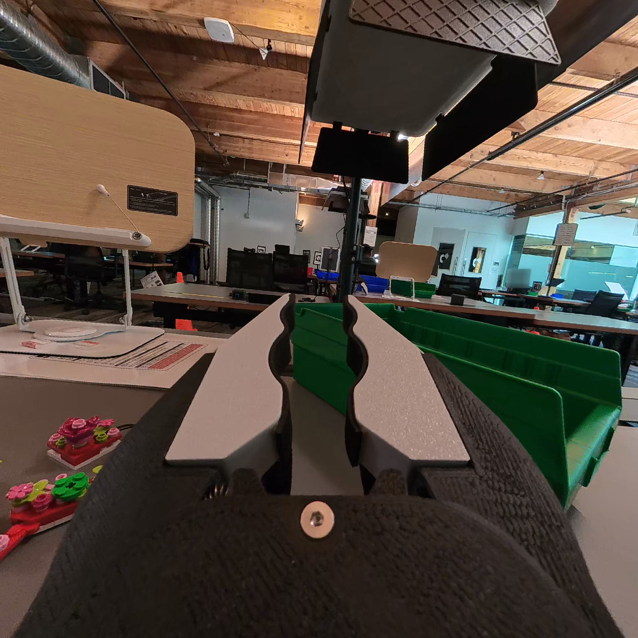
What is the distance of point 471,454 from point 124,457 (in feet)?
0.258

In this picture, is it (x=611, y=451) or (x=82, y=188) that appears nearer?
(x=611, y=451)

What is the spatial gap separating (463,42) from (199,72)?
5090mm

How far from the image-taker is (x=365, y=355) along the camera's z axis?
0.308 feet

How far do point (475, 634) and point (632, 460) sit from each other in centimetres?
38.7

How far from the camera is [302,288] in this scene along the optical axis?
355.5 centimetres

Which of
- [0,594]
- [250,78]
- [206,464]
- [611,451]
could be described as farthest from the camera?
[250,78]

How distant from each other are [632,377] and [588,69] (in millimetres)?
3380

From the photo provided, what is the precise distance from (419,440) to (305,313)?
0.896ft

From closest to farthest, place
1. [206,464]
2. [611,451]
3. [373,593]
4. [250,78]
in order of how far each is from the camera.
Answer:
[373,593]
[206,464]
[611,451]
[250,78]

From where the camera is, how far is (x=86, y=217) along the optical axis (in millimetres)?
420

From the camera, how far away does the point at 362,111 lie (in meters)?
0.441

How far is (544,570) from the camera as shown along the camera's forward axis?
0.046 metres

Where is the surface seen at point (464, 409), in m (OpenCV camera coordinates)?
(0.038, 0.024, 0.075)

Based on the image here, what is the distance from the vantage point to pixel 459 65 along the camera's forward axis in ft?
1.100

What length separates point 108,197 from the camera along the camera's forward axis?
43.3 cm

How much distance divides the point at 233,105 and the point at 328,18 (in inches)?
234.60

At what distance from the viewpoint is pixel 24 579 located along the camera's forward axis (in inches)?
5.08

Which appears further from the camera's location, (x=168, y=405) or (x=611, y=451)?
(x=611, y=451)

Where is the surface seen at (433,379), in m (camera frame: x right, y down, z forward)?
(0.034, 0.018, 0.084)

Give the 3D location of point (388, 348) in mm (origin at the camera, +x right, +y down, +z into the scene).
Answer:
(24, 10, 97)

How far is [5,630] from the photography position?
0.367ft

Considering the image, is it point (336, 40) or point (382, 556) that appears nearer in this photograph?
point (382, 556)
